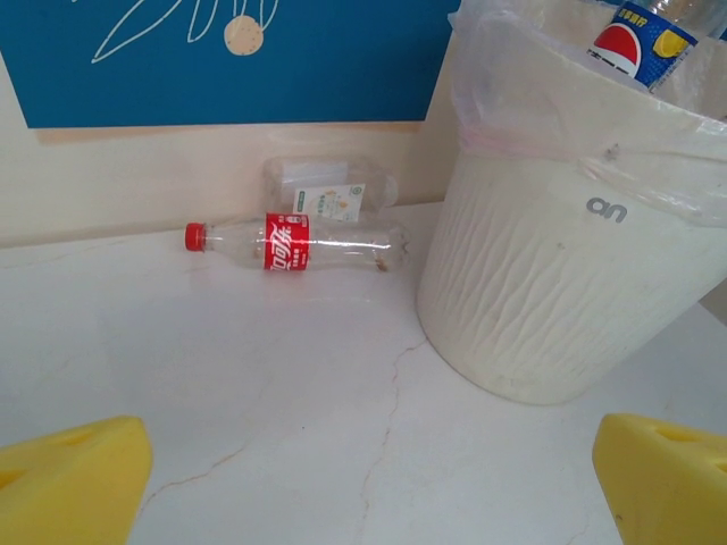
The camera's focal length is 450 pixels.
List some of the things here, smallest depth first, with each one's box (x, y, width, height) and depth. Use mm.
1. clear plastic bag: [452, 0, 275, 227], 274 mm
2. white trash can: [417, 16, 310, 388], 284 mm
3. plastic bottle with blue label: [588, 0, 139, 91], 288 mm
4. blue poster: [0, 0, 459, 128], 371 mm
5. clear plastic bottle: [185, 213, 224, 58], 462 mm
6. clear plastic bottle: [262, 156, 136, 65], 513 mm

